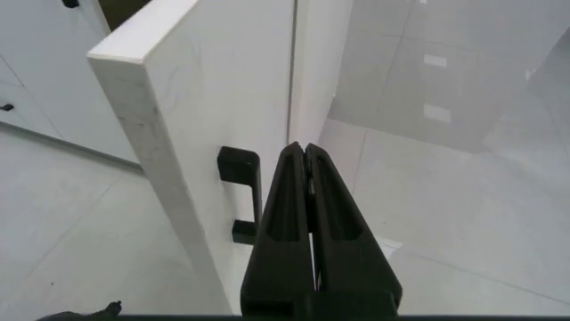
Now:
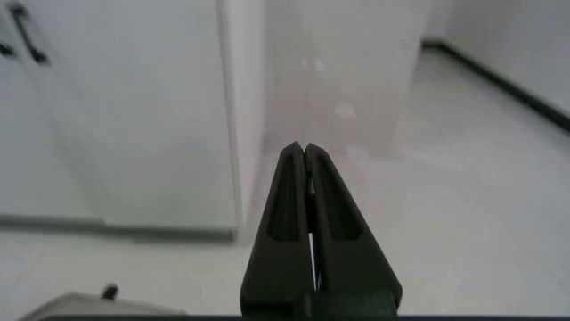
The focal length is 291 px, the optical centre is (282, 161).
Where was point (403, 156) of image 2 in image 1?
[497, 148]
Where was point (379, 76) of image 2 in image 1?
[499, 46]
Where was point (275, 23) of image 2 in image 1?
out of view
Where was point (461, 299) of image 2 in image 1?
out of view
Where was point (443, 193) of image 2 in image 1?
[537, 206]
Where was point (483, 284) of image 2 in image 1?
out of view
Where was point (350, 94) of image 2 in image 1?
[451, 64]
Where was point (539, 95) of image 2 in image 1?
out of view
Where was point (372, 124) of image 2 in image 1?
[469, 103]
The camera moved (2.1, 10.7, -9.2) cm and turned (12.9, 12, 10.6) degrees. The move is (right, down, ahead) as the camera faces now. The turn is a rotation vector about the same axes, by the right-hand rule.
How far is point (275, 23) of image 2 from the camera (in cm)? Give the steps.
Same point in image 1: out of view, so can't triangulate
Depth ≈ 107.1 cm
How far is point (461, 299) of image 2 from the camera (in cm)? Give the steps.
Same point in image 1: out of view, so can't triangulate
Depth ≈ 82.6 cm
